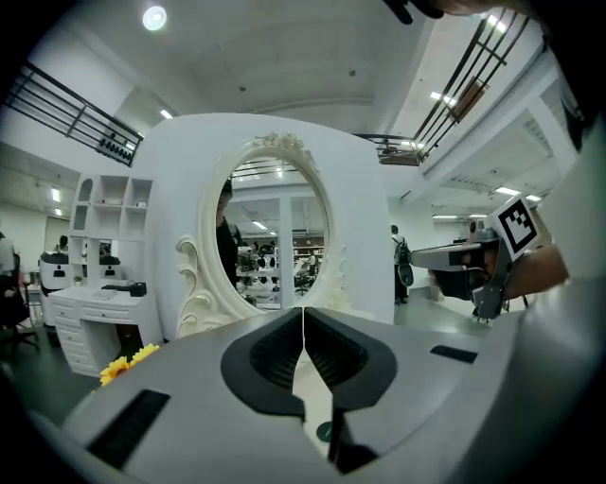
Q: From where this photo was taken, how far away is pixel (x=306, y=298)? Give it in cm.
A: Estimated at 52.0 cm.
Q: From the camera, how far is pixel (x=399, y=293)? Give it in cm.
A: Approximately 272.9 cm.
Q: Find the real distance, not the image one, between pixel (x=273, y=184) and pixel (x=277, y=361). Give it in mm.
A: Roughly 3305 mm.
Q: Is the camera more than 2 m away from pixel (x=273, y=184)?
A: Yep
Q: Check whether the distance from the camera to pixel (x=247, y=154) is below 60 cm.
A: Yep
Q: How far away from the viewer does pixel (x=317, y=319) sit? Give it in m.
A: Roughly 0.089 m from the viewpoint.
